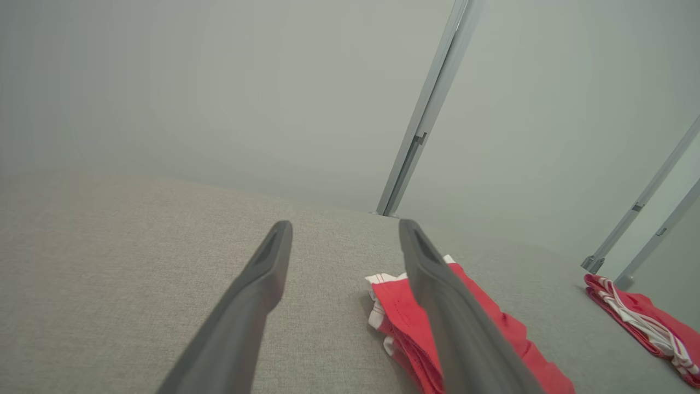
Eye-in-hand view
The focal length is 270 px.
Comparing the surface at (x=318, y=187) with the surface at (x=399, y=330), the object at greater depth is the surface at (x=318, y=187).
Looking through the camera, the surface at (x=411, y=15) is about 0.62 m away.
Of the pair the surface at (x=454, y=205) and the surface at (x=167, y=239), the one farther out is the surface at (x=454, y=205).
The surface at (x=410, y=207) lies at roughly 0.86 m from the camera.
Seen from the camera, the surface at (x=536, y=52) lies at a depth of 0.70 m.
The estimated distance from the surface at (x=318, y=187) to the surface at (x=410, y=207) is 0.30 m.
